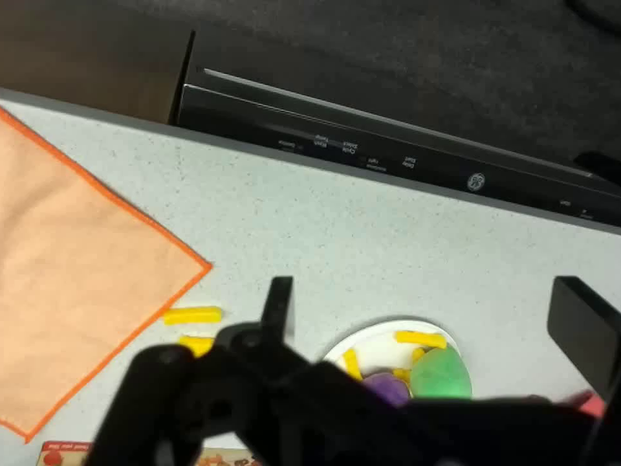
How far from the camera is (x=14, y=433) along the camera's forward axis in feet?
1.631

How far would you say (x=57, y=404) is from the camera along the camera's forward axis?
485 mm

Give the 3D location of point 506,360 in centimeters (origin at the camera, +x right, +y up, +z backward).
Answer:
(24.3, -15.8, -58.1)

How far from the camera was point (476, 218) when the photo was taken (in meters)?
0.467

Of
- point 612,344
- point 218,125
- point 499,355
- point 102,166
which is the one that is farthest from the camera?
point 499,355

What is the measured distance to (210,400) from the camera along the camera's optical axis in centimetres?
11.3

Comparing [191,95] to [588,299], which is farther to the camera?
[191,95]

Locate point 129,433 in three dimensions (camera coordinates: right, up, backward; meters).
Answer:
(-0.033, -0.036, -0.087)

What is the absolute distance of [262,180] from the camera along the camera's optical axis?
40.7 cm

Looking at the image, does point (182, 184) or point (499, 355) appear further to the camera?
point (499, 355)

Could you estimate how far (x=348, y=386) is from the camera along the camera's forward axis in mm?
91

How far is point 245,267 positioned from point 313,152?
12.9 cm

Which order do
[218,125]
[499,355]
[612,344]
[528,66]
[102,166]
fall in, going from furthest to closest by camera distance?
[528,66] → [499,355] → [218,125] → [102,166] → [612,344]

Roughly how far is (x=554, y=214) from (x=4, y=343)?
0.553 meters

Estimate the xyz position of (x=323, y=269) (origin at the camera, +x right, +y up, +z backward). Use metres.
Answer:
(0.013, -0.036, -0.463)

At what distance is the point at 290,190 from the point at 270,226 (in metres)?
0.038

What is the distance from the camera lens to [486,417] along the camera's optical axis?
0.091 m

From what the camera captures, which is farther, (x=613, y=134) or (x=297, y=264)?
(x=613, y=134)

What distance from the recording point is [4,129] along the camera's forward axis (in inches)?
13.69

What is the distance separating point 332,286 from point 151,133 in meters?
0.221

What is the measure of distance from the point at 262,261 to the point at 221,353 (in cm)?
33.0

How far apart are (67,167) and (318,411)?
349mm

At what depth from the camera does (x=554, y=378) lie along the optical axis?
24.32 inches
